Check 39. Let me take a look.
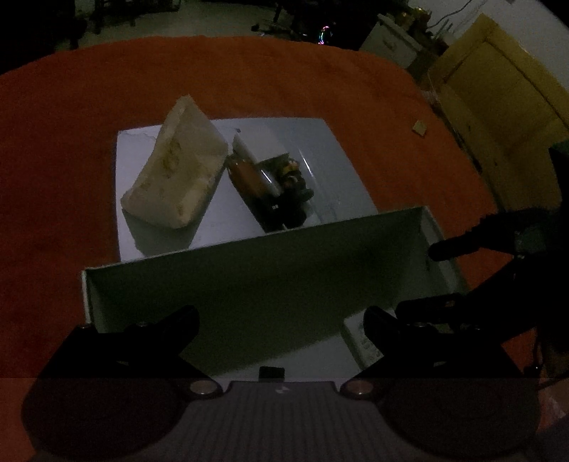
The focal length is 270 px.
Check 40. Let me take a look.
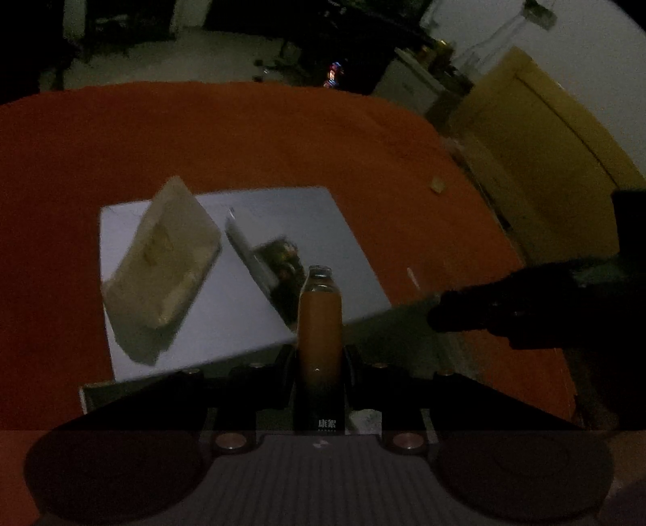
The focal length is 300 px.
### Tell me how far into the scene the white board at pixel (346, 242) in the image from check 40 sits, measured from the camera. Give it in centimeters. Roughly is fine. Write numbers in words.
Forty-three centimetres.

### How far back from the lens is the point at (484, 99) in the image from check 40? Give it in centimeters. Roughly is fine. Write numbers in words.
Seventy-four centimetres.

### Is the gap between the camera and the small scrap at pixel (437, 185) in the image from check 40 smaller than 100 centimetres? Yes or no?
Yes.

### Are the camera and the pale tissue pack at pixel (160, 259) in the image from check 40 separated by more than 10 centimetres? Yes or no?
Yes.

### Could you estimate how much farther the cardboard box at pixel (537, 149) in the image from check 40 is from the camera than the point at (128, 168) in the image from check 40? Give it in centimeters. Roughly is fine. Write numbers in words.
Twenty-nine centimetres.

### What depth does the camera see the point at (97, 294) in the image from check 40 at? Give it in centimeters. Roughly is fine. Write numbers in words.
Twenty-seven centimetres.

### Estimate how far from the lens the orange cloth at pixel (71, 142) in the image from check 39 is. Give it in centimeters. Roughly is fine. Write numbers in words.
Twenty-eight centimetres.

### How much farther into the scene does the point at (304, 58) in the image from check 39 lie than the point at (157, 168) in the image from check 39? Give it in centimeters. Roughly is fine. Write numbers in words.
Thirty-four centimetres.

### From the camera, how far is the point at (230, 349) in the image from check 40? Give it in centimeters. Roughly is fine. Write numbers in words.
Twenty-nine centimetres.

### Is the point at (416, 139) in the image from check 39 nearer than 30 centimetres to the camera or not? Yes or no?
No.

